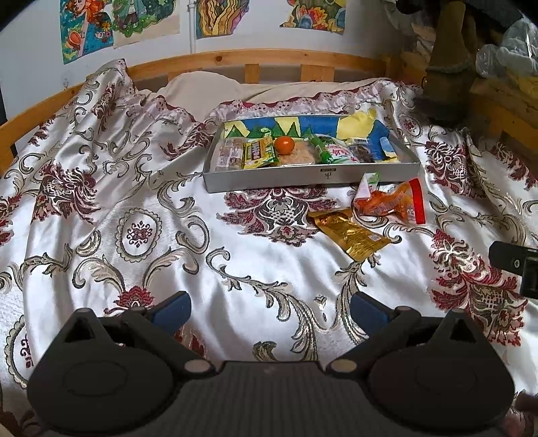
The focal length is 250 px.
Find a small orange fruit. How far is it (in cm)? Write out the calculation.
Pixel: (284, 145)
Endpoints: (273, 146), (294, 146)
Size in the image = 294 − 273 = 21 px
Real size ≈ 3.5 cm
Distance from the camera = focal length × real size ÷ size in the image = 250 × 3.5 ÷ 21 = 41.7 cm
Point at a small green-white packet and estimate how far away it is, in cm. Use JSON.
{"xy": [370, 182], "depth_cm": 35.8}
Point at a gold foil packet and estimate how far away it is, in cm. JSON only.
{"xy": [350, 234], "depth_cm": 30.6}
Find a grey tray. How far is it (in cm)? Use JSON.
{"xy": [269, 178], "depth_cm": 36.5}
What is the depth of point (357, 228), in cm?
31.4
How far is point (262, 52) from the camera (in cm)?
66.5
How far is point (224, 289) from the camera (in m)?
0.239
